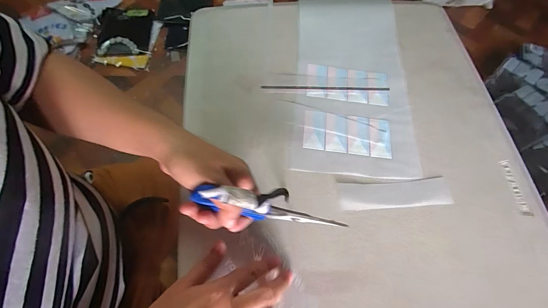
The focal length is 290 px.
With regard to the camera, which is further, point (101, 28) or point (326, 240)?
point (101, 28)

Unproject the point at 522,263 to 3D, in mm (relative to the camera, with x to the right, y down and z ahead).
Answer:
(293, 129, 339)

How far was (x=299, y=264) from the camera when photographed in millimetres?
340

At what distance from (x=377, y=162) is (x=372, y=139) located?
0.115ft

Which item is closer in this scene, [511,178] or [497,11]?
[511,178]

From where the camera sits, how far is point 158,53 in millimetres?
1222

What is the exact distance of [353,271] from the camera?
0.340 m

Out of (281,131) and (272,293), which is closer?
(272,293)

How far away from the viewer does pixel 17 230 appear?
212 mm

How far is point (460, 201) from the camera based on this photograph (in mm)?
378

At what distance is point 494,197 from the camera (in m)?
0.381

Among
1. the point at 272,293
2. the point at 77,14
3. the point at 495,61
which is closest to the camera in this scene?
the point at 272,293

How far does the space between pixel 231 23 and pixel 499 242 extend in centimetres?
49.5

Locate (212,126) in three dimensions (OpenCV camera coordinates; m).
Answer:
(-0.087, -0.038, 0.406)

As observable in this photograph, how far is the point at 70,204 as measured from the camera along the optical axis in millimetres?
282

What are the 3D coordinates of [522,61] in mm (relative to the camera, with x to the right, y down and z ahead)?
(1113, -414, 1285)

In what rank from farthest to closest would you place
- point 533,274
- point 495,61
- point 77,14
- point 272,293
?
point 495,61
point 77,14
point 533,274
point 272,293

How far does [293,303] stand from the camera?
1.053ft

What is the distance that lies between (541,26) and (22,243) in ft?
7.227

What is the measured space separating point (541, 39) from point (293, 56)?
176.5 cm

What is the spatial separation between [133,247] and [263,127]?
0.250 meters

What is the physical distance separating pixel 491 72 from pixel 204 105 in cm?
146.7

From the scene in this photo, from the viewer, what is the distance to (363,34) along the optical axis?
485mm
